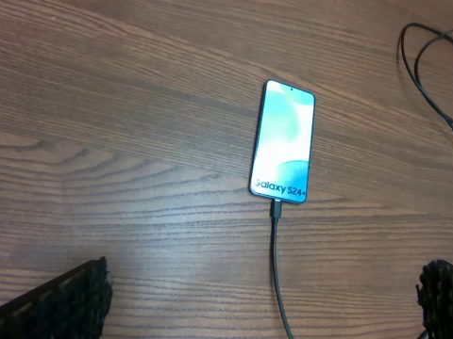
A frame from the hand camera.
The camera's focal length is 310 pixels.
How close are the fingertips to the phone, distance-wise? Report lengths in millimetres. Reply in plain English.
Approximately 298 millimeters.

